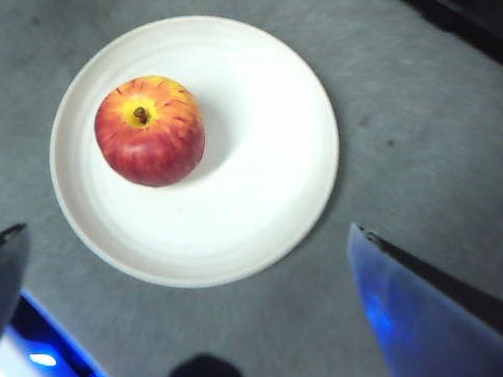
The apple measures 6.6 centimeters across.
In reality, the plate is 20.4 centimeters wide.
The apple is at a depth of 28.3 centimeters.
